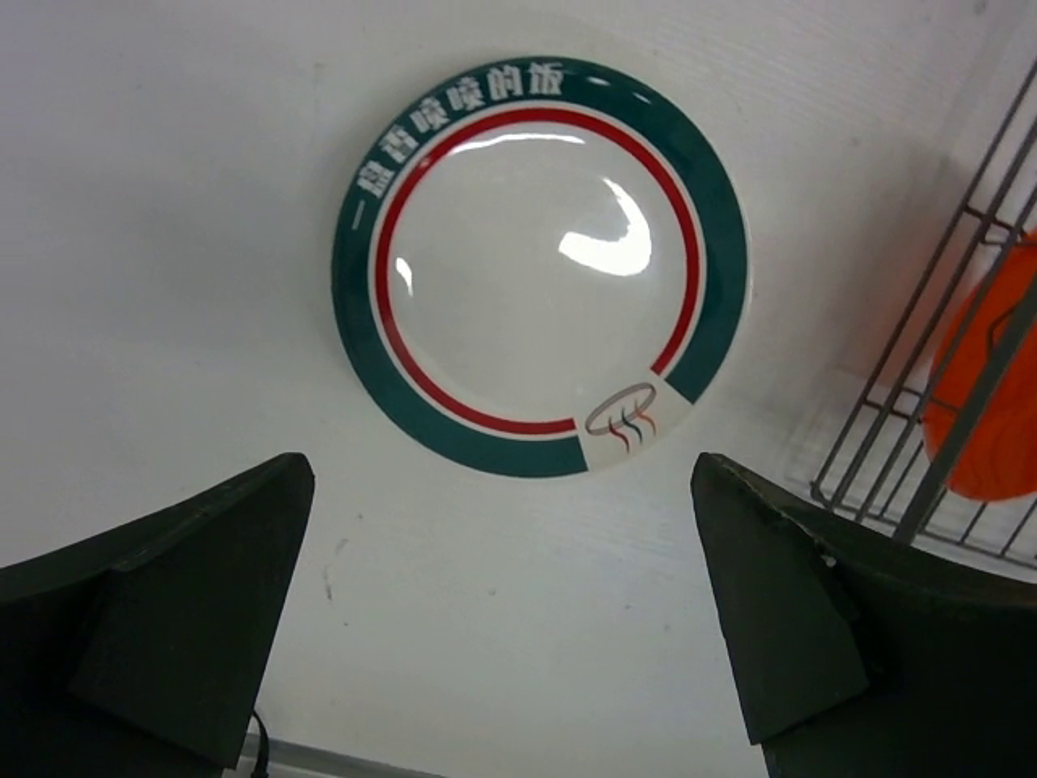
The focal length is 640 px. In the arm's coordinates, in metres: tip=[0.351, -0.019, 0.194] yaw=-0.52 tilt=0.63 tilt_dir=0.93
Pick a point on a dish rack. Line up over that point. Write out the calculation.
Dish rack: at (927, 511)
Spot straight below the gripper: (481, 338)
Error right in the picture ~ 0.183 m
Error up in the picture ~ -0.061 m
Picture right, in the arm's axes = (cos(yaw), sin(yaw)) = (cos(-0.52), sin(-0.52)) = (0.868, -0.497)
Picture up, in the arm's axes = (-sin(yaw), cos(yaw)) = (0.497, 0.868)
Move = error right * picture right + error up * picture up = 0.183 * (0.868, -0.497) + (-0.061) * (0.497, 0.868) = (0.129, -0.144) m
New position = tip + move = (0.351, -0.019) + (0.129, -0.144) = (0.480, -0.163) m
Length of the move = sqrt(0.129**2 + (-0.144)**2) = 0.193 m
Lined up before the move (within 0.02 m)? 0.193 >= 0.02, so no
